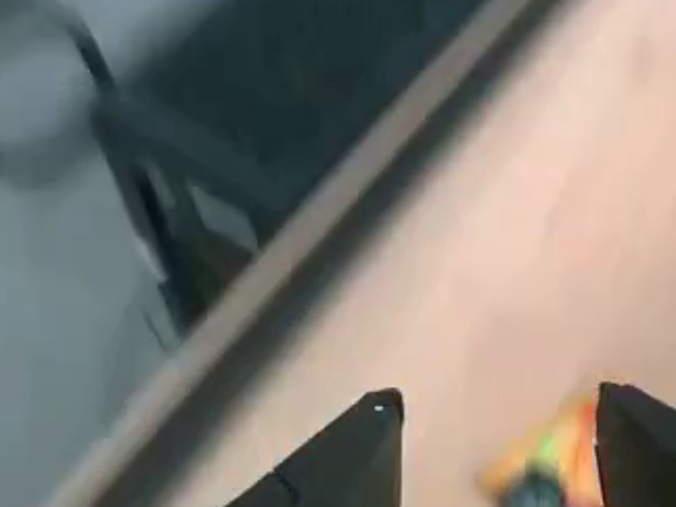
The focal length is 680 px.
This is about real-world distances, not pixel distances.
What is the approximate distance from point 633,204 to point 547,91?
0.082m

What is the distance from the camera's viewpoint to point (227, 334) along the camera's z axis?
0.916 feet

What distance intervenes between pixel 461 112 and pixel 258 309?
152 mm

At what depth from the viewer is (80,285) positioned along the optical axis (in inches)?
43.16

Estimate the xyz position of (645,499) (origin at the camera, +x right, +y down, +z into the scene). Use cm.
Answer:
(3.8, 3.1, 7.9)

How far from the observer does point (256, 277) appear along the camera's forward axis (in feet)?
0.974

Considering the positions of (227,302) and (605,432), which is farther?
(227,302)

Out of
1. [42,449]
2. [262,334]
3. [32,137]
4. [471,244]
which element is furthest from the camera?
[32,137]

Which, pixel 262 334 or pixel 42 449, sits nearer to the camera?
pixel 262 334

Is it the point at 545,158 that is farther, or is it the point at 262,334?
the point at 545,158

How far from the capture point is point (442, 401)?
283 mm

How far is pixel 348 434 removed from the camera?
0.085 meters

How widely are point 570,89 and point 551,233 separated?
0.327ft

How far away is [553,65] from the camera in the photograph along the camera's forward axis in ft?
1.257

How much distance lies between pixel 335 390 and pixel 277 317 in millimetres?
39

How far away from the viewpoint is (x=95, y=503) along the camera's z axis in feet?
0.807

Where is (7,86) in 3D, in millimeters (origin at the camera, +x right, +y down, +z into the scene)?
(-573, -291, 1287)

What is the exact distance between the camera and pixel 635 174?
1.144 ft

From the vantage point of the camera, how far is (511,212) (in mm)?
332

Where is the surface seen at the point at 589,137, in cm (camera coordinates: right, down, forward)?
(13.8, -6.4, 35.9)

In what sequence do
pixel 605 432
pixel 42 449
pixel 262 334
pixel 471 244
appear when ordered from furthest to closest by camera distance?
pixel 42 449, pixel 471 244, pixel 262 334, pixel 605 432

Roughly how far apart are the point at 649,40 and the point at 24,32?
1.250 meters
